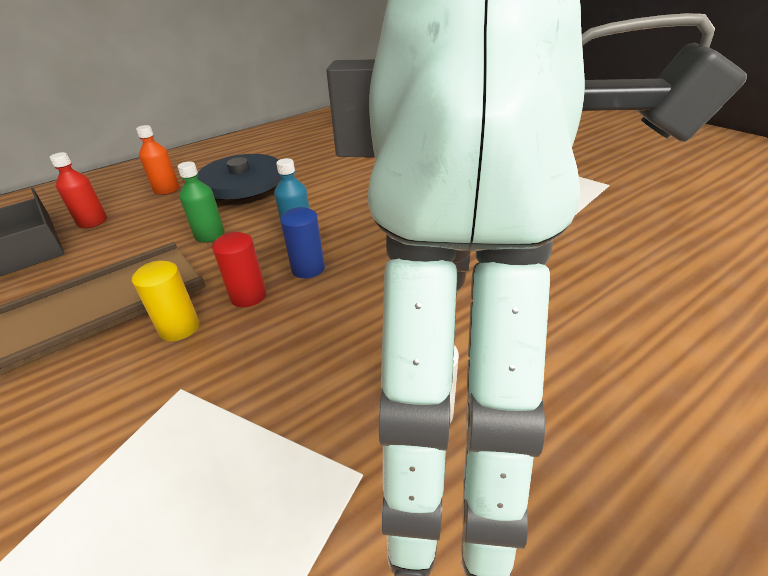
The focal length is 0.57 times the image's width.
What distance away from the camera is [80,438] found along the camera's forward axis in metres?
0.467

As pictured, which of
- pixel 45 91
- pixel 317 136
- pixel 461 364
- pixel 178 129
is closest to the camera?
pixel 461 364

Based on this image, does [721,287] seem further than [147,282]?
Yes

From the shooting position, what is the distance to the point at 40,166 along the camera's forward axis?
9.000 ft

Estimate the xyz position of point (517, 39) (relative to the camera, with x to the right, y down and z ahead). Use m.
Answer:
(0.034, -0.063, 0.113)

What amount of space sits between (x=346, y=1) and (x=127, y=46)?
5.394ft

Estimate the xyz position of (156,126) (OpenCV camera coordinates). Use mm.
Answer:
(-1553, -1103, 3036)

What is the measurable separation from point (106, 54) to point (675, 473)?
338.5cm

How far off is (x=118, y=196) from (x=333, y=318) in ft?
2.027

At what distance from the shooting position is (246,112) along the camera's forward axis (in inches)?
132.67

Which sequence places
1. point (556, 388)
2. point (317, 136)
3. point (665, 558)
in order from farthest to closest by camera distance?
point (317, 136)
point (556, 388)
point (665, 558)

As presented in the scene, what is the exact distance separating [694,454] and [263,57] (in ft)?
11.755

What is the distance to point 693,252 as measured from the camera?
67.5 centimetres

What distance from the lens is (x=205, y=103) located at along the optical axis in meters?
3.160

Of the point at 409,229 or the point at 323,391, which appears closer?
the point at 409,229

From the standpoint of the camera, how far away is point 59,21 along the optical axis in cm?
248.7

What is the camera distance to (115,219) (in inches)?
32.96

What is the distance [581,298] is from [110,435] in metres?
0.590

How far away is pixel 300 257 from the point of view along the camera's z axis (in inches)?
25.33

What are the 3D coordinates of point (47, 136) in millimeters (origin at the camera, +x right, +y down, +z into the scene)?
(-2039, -918, 2695)

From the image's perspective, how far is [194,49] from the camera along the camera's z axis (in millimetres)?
2960

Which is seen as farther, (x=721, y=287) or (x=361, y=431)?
(x=721, y=287)

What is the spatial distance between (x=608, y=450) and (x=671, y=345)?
18.5cm
